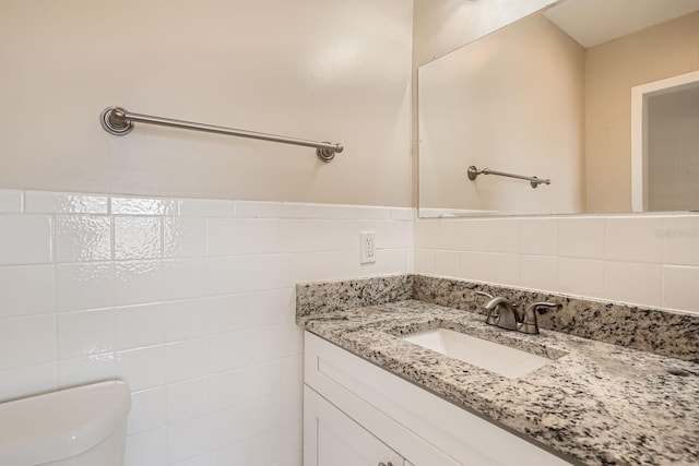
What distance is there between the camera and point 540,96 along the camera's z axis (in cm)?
111

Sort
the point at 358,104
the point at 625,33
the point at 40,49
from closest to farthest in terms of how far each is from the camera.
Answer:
the point at 40,49
the point at 625,33
the point at 358,104

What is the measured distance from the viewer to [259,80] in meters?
1.04

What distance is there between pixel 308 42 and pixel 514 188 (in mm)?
826

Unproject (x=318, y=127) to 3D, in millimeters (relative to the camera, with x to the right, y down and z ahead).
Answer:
(-103, -350, 1152)

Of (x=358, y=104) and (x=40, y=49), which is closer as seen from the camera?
(x=40, y=49)

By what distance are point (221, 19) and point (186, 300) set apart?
0.78 m

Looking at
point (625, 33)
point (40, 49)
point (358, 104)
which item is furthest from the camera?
point (358, 104)

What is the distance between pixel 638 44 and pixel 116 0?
1294 millimetres

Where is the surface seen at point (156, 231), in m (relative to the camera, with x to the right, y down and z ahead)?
(-0.48, 0.00, 0.87)

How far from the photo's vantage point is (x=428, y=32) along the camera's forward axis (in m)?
1.36

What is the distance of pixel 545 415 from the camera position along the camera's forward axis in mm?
520

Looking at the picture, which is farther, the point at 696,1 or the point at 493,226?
the point at 493,226

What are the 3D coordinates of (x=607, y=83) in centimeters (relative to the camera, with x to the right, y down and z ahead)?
(69, -40, 93)

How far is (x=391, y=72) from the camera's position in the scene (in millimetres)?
1353

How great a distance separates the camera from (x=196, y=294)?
0.93m

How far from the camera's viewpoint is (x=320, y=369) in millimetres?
1016

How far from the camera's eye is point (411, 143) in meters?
1.40

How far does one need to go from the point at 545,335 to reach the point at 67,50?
1340mm

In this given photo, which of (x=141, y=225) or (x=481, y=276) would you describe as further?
(x=481, y=276)

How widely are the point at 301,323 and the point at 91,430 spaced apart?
540 mm

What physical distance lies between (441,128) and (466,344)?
0.81m

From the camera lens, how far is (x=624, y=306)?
0.84 m
